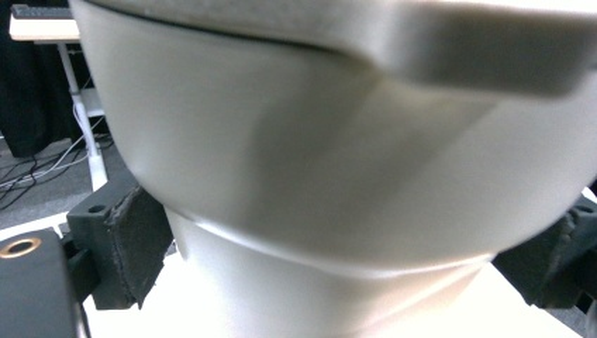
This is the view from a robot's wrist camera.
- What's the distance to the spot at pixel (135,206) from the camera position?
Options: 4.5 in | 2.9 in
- 2.9 in
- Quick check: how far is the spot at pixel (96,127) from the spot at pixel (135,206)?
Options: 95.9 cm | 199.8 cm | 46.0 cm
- 199.8 cm
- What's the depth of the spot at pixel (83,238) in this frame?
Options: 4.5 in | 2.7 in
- 2.7 in
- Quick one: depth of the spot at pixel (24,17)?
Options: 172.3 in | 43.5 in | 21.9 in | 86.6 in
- 43.5 in
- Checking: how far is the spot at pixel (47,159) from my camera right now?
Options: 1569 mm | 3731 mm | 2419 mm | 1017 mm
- 1569 mm
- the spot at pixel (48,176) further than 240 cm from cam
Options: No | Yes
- No
